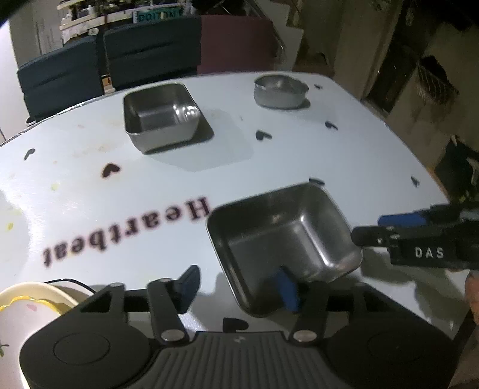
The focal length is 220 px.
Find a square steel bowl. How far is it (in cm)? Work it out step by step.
Location: (293, 227)
Endpoints: (224, 271), (339, 210)
Size in pixels = √((339 - 224)² + (271 - 210)²) = 130 px
True size ≈ 12.1 cm
Depth = focal length × true size / size in pixels = 220 × 12.1 / 130 = 20.5 cm
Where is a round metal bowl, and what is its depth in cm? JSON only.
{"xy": [271, 92], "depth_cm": 33.5}
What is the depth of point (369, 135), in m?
0.382
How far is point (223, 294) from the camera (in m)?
0.196
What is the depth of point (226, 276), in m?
0.202
